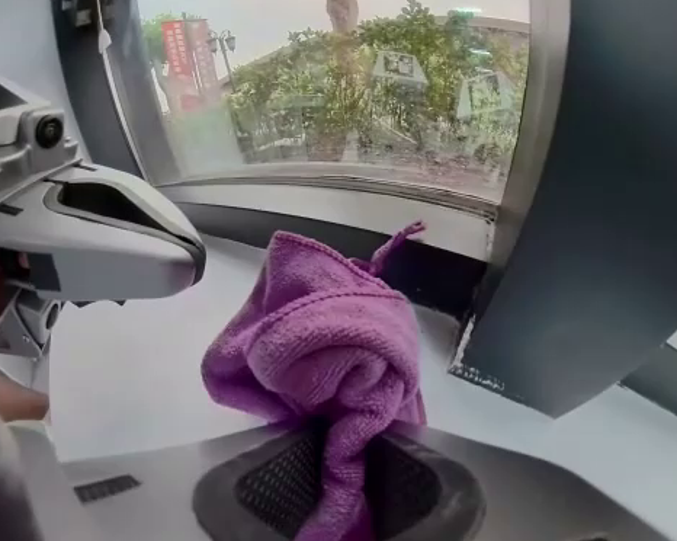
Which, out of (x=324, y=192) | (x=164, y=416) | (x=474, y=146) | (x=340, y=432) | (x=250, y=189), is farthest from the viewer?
(x=250, y=189)

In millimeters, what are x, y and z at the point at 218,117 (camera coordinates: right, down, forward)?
(-191, -252, 303)

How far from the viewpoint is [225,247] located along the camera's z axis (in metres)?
0.261

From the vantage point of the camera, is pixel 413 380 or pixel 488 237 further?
pixel 488 237

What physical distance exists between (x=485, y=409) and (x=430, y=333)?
0.059m

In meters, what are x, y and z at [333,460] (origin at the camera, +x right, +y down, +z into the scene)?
(-0.003, 0.075, 0.068)

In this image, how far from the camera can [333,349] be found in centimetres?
7.5

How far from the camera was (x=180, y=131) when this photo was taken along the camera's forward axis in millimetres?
385

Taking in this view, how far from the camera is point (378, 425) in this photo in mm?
70

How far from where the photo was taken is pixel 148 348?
0.514ft

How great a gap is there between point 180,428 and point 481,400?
0.614 ft

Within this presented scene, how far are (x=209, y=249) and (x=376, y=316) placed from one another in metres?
0.263

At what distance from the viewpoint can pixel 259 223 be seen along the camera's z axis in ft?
0.712

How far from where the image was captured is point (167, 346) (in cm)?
15.5

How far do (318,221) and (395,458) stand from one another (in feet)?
0.513

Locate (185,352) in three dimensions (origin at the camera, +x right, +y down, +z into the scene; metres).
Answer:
(-0.125, 0.062, 0.149)

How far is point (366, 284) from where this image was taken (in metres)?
0.101

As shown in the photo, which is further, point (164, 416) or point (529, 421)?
point (164, 416)

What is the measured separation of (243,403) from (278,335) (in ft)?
0.153

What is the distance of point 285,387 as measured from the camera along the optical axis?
0.077 meters

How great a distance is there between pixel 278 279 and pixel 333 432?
0.235 ft

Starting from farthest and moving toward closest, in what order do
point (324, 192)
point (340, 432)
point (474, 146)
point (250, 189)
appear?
point (250, 189) > point (324, 192) > point (474, 146) > point (340, 432)

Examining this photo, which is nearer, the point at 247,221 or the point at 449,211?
the point at 449,211
